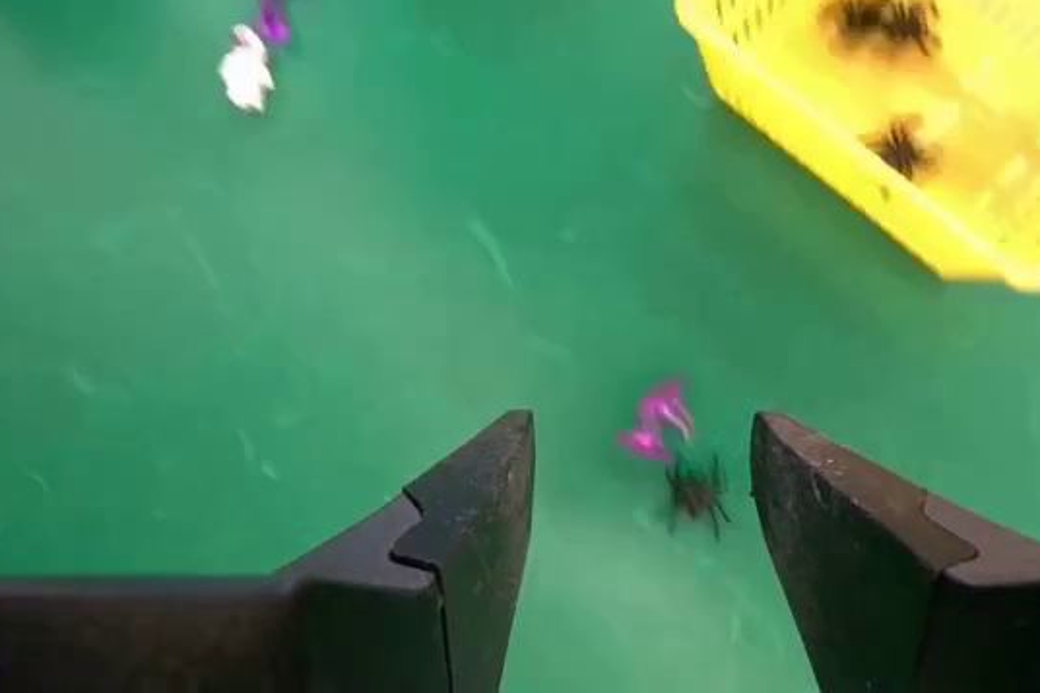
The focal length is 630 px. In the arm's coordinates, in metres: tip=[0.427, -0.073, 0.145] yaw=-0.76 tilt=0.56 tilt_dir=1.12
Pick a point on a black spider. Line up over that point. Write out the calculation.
Black spider: pixel (697, 492)
Where the gripper would land: (692, 448)
Gap right in the image ≈ 0.002 m
Gap up in the image ≈ -0.016 m
Image right, in the arm's axes = (cos(yaw), sin(yaw)) = (cos(-0.76), sin(-0.76)) = (0.725, -0.689)
Image up, in the arm's axes = (-sin(yaw), cos(yaw)) = (0.689, 0.725)
Move = gap right * image right + gap up * image up = 0.002 * (0.725, -0.689) + (-0.016) * (0.689, 0.725) = (-0.010, -0.013) m
New position = tip + move = (0.427, -0.073) + (-0.010, -0.013) = (0.417, -0.086) m
Length of the move = sqrt((-0.010)^2 + (-0.013)^2) = 0.016 m
Lined up before moving (within 0.02 m)? 0.016 < 0.02, so yes
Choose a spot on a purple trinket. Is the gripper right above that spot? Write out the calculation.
Purple trinket: pixel (658, 416)
Where the gripper would land: (692, 448)
Gap right in the image ≈ -0.012 m
Gap up in the image ≈ 0.013 m
Image right, in the arm's axes = (cos(yaw), sin(yaw)) = (cos(-0.76), sin(-0.76)) = (0.725, -0.689)
Image up, in the arm's axes = (-sin(yaw), cos(yaw)) = (0.689, 0.725)
Move = gap right * image right + gap up * image up = -0.012 * (0.725, -0.689) + 0.013 * (0.689, 0.725) = (0.000, 0.018) m
New position = tip + move = (0.427, -0.073) + (0.000, 0.018) = (0.427, -0.055) m
Length of the move = sqrt(0.000^2 + 0.018^2) = 0.018 m
Lined up (within 0.02 m)? 0.018 < 0.02, so yes
